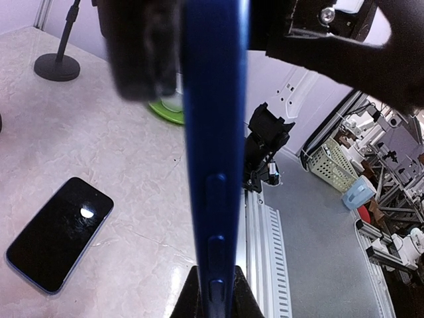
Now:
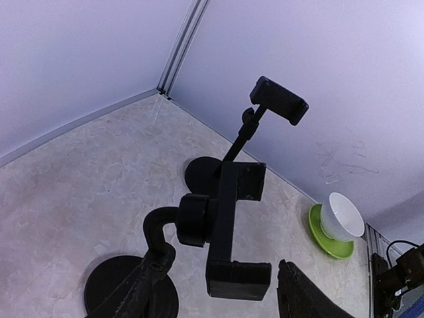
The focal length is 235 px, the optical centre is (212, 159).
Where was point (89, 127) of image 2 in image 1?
out of view
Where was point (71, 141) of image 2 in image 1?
out of view
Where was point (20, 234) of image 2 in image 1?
out of view
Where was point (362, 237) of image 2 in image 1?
hidden
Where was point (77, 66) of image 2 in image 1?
out of view
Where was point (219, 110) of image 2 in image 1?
[80, 32]
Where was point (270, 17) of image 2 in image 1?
out of view
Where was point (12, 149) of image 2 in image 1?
out of view
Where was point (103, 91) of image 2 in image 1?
out of view
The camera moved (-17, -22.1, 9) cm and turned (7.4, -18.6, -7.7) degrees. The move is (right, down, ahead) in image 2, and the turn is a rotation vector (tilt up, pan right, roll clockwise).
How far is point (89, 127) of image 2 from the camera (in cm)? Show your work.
Match in image 1: out of view, so can't triangulate
Depth ≈ 39.9 cm
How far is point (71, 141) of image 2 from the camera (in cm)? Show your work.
Match in image 1: out of view, so can't triangulate
Depth ≈ 35.6 cm
